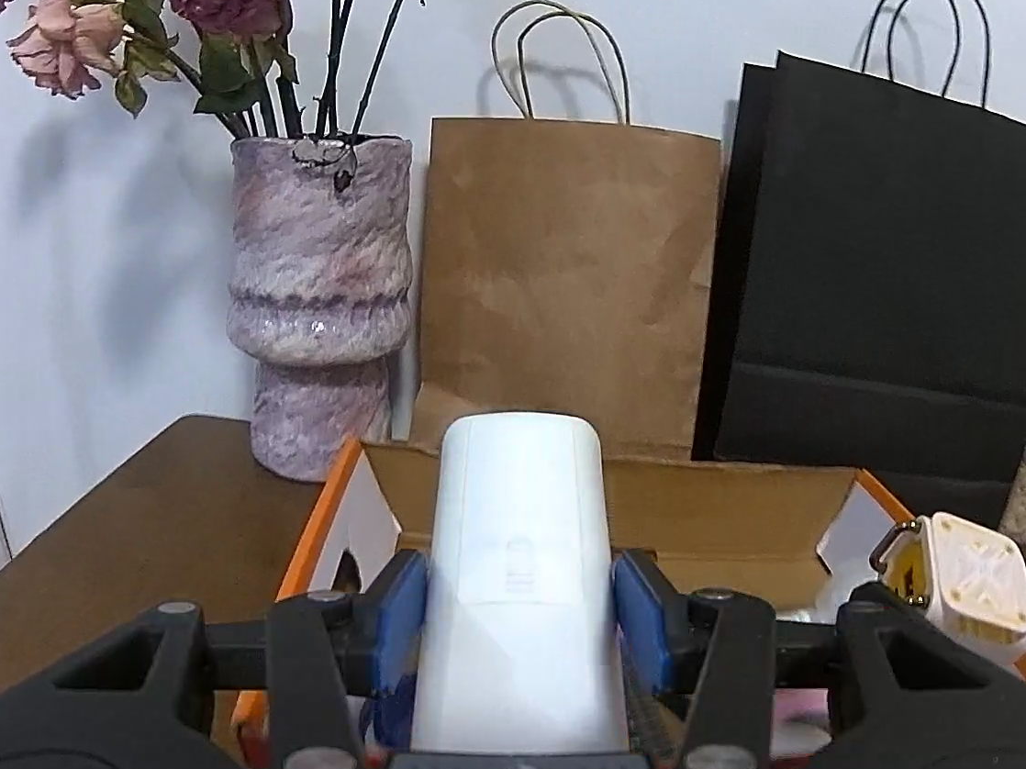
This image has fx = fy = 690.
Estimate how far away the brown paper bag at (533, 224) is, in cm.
49.4
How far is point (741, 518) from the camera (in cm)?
42.2
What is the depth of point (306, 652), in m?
0.08
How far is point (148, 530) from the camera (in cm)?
39.6
